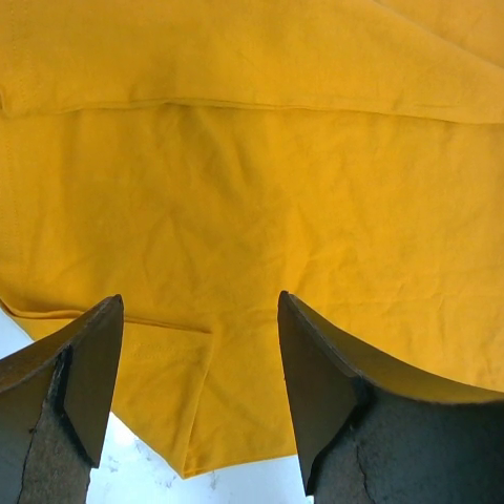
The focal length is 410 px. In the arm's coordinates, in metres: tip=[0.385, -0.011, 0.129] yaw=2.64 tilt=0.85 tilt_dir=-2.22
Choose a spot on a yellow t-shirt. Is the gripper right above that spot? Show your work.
Yellow t-shirt: pixel (198, 158)
Where the gripper would land: (171, 276)
Offset right in the picture ≈ 0.017 m
Offset up in the picture ≈ 0.075 m
Picture right, in the arm's axes = (cos(yaw), sin(yaw)) = (cos(2.64), sin(2.64)) = (-0.877, 0.481)
Picture up, in the arm's axes = (-sin(yaw), cos(yaw)) = (-0.481, -0.877)
Move = offset right · picture right + offset up · picture up = 0.017 · (-0.877, 0.481) + 0.075 · (-0.481, -0.877) = (-0.051, -0.058) m
New position = tip + move = (0.385, -0.011) + (-0.051, -0.058) = (0.334, -0.069) m
Length of the move = √((-0.051)² + (-0.058)²) = 0.077 m
Lined up (within 0.02 m)? 0.077 ≥ 0.02, so no
